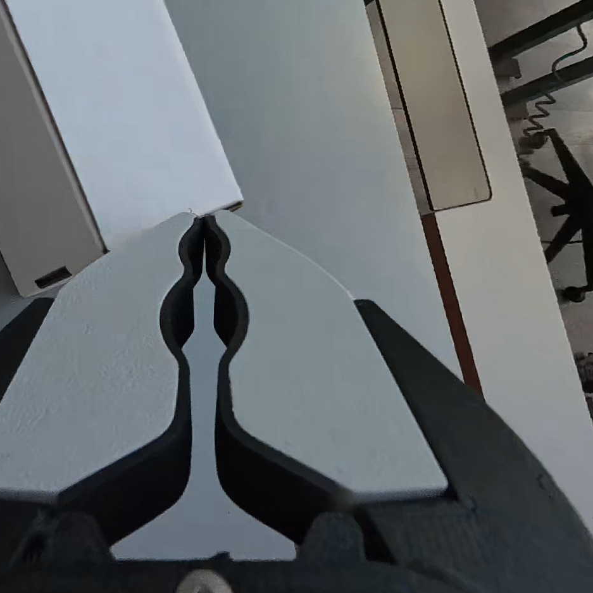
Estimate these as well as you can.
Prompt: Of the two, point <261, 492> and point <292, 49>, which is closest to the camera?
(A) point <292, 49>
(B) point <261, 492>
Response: (B)

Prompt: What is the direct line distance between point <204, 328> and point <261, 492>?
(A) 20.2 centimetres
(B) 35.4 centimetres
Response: (A)

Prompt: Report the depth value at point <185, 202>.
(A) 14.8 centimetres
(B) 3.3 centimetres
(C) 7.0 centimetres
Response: (A)

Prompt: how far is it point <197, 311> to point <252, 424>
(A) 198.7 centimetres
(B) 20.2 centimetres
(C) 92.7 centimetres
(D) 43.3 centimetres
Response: (B)

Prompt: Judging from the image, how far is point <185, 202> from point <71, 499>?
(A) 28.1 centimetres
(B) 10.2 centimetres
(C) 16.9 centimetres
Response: (B)

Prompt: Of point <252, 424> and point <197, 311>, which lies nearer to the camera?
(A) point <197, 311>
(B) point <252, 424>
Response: (B)

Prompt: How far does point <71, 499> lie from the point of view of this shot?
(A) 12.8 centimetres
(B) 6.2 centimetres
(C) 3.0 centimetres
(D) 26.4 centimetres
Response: (B)

